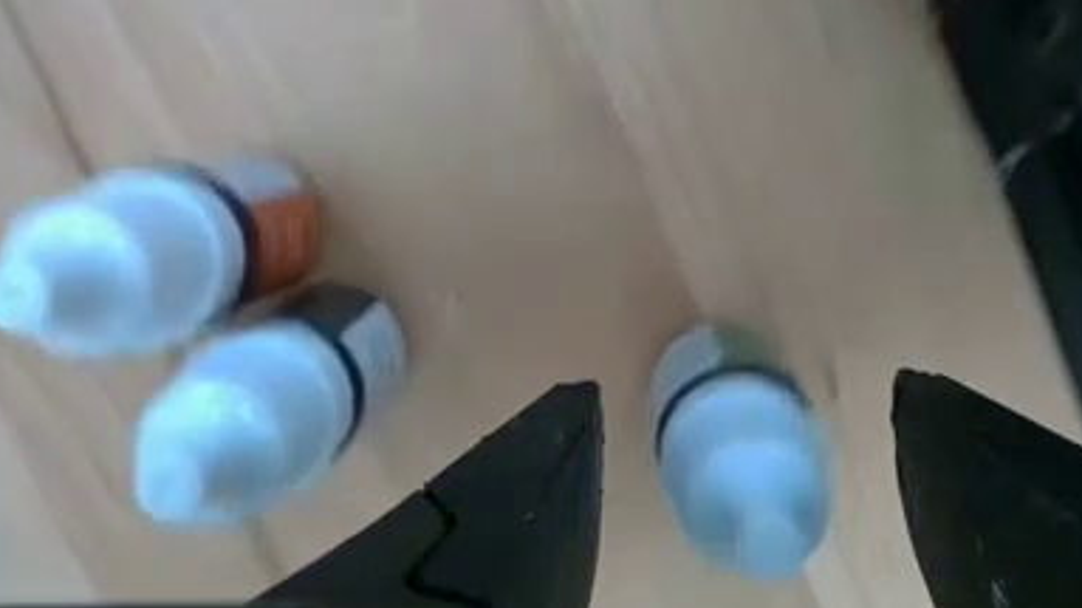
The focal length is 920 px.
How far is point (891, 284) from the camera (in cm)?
12.6
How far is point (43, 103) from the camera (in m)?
0.119
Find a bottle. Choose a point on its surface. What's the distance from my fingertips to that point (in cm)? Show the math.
Where the fingertips would meet: pixel (741, 400), depth ≈ 11.0 cm
Bottle: pixel (131, 261), depth ≈ 8.2 cm
Ahead = object depth - fingertip depth = 8.2 - 11.0 = -2.8 cm
Right of the fingertips ≈ -5.7 cm
Down from the fingertips ≈ -1.7 cm
Straight-line distance = √(ahead² + right² + down²) = √((-2.8)² + (-5.7)² + (-1.7)²) = 6.6 cm
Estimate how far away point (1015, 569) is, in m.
0.078
